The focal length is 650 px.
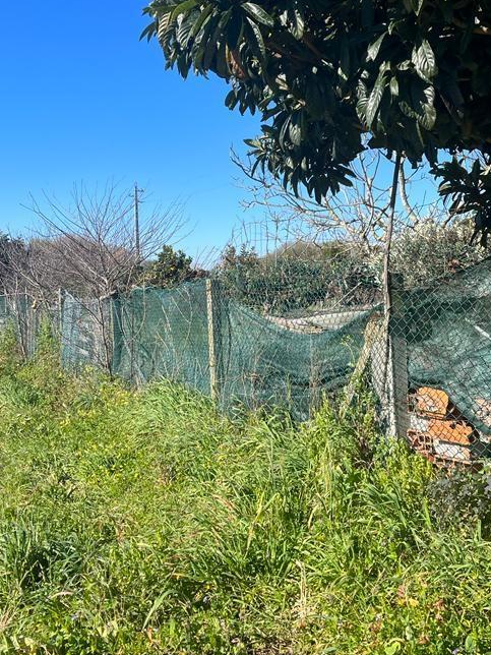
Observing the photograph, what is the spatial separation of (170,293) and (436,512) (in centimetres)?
459

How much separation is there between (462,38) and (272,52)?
3.68 feet

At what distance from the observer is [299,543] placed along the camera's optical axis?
3.68m

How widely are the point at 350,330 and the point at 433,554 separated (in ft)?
6.27

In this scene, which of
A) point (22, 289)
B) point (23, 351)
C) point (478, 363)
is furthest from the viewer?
point (22, 289)

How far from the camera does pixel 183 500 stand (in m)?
4.49

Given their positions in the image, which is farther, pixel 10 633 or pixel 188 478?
pixel 188 478

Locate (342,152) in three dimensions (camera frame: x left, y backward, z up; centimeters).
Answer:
(-66, -438, 119)

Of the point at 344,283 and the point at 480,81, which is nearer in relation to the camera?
the point at 480,81

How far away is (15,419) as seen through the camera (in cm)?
776

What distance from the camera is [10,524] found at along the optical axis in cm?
406

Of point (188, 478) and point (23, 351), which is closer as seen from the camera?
point (188, 478)

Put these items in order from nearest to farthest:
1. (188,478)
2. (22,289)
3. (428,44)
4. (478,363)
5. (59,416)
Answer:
(428,44)
(478,363)
(188,478)
(59,416)
(22,289)

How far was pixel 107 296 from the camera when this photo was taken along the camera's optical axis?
968 centimetres

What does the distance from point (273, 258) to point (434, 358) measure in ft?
7.59

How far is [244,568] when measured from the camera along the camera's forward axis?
141 inches

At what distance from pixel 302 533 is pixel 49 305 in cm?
989

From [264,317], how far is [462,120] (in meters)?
2.77

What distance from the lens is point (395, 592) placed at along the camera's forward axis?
3.02 meters

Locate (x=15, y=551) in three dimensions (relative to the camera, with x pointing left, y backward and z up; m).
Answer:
(1.28, -3.67, -1.24)

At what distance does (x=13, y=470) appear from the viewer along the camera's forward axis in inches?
234

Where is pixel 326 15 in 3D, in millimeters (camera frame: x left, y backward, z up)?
(-493, -3875, 1889)

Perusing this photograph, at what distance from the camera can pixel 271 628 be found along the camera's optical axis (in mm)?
3117
